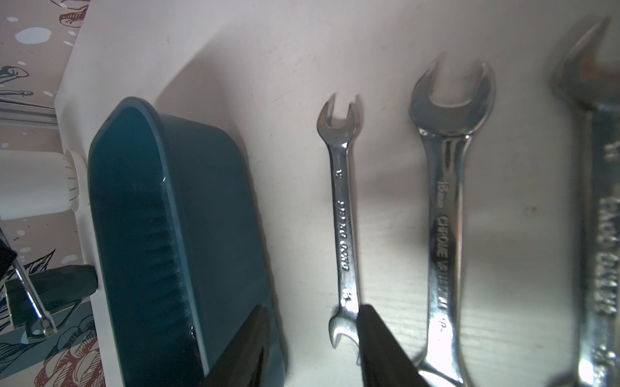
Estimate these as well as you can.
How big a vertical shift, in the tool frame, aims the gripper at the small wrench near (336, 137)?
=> 5.7 cm up
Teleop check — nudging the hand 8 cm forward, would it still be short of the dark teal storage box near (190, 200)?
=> no
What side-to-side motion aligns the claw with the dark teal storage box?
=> 6.9 cm left
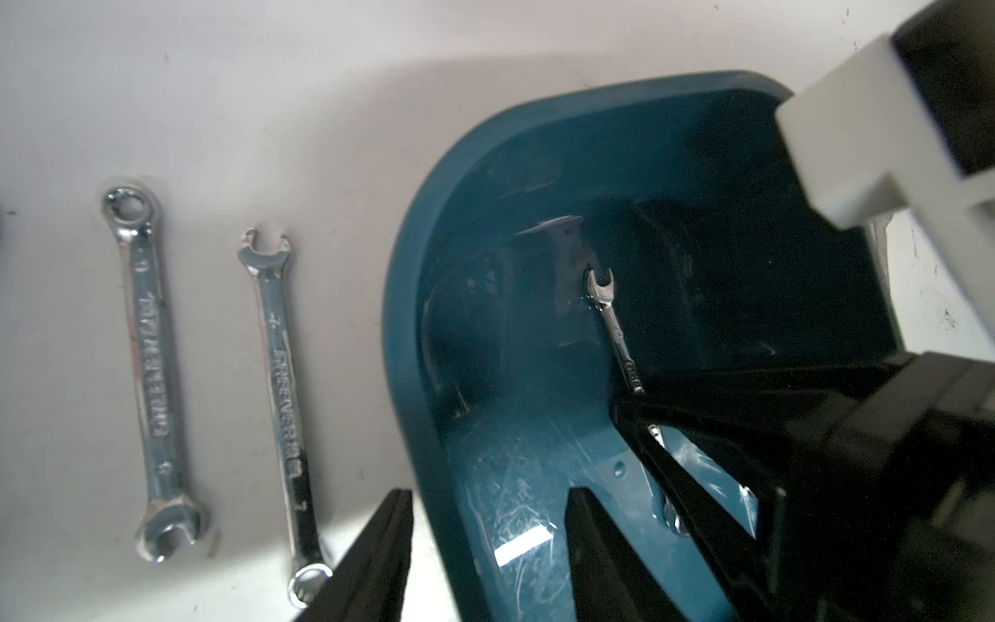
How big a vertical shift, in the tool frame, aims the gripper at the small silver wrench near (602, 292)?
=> 2.7 cm up
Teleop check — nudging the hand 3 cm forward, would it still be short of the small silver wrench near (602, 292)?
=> yes
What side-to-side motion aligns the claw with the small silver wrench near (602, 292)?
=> 4.6 cm right
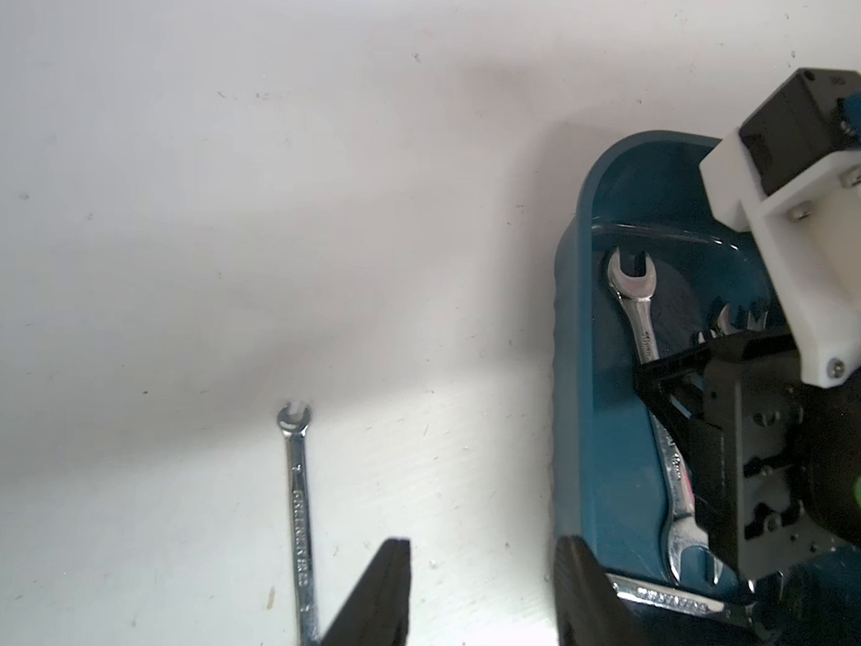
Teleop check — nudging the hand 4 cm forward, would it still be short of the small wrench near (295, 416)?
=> yes
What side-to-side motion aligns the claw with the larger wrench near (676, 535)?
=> 9.8 cm right
